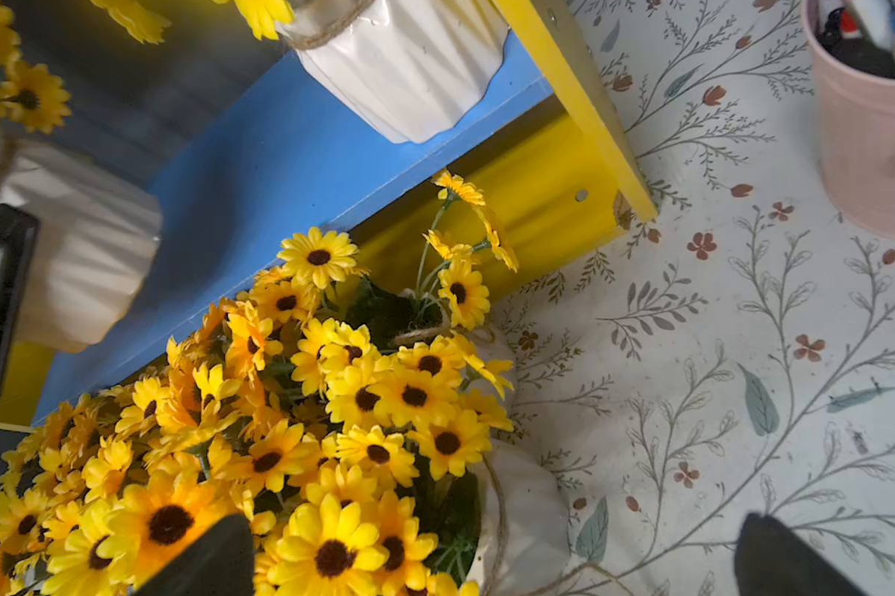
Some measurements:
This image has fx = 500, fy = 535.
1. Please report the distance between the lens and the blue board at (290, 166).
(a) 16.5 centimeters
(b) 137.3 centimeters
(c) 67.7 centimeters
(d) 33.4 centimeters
(d)
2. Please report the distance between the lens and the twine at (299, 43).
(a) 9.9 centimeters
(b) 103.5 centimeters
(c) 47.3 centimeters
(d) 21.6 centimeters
(d)
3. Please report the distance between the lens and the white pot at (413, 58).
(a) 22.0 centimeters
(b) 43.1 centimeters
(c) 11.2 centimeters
(a)
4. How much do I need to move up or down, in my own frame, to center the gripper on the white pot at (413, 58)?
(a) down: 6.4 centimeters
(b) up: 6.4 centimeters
(b)
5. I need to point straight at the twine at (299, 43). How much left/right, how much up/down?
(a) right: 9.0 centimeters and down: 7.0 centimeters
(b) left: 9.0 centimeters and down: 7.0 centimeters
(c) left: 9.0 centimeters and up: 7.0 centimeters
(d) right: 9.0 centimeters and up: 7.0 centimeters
(c)
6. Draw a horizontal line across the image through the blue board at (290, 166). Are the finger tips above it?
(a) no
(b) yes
(a)
